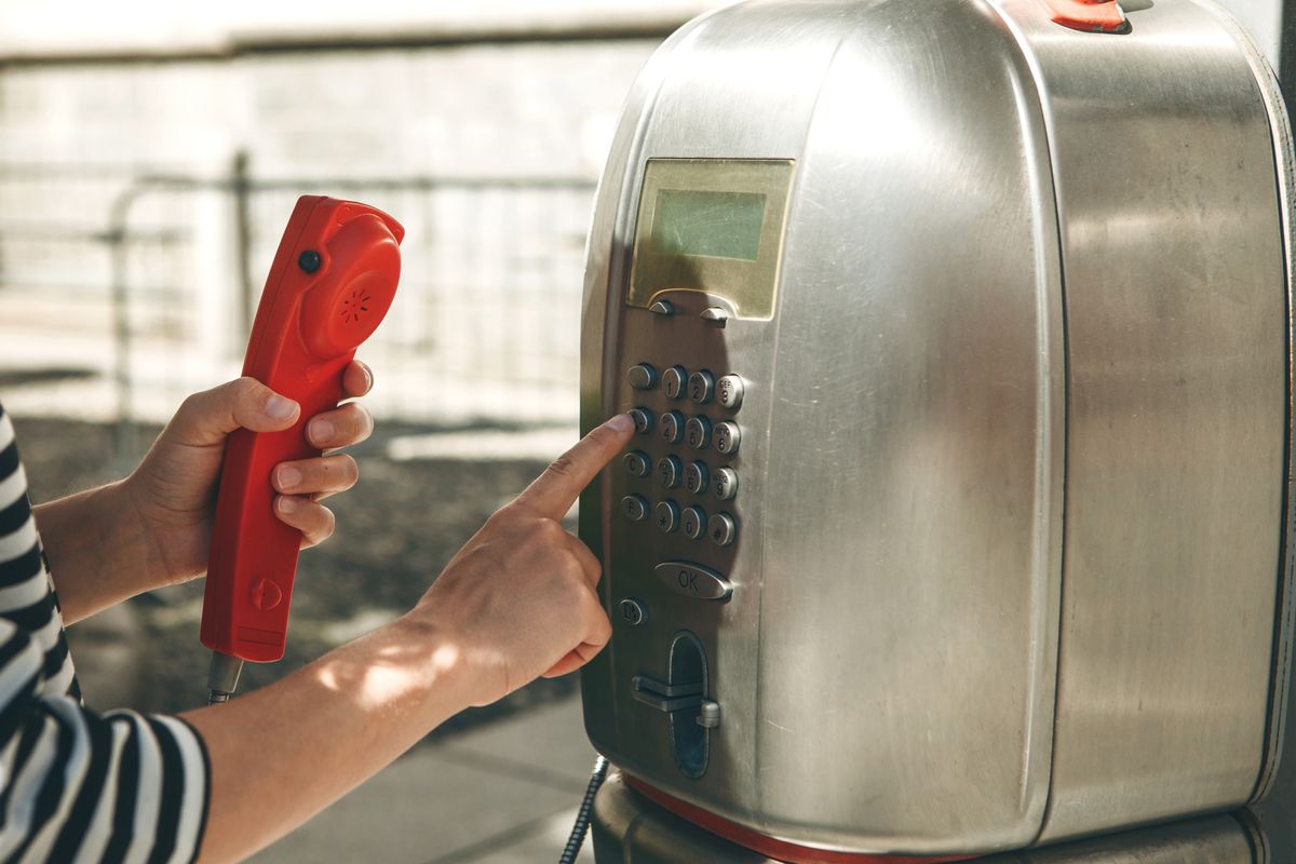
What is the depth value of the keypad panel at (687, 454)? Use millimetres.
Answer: Somewhere near 1099 millimetres.
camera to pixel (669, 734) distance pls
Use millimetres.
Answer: 1130 millimetres or so.
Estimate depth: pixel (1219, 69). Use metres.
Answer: Somewhere near 1.068 metres.
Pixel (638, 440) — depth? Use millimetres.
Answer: Maybe 1130 millimetres.
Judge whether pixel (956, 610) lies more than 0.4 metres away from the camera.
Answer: Yes.
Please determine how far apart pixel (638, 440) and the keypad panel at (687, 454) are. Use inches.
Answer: Straight line: 1.5 inches.
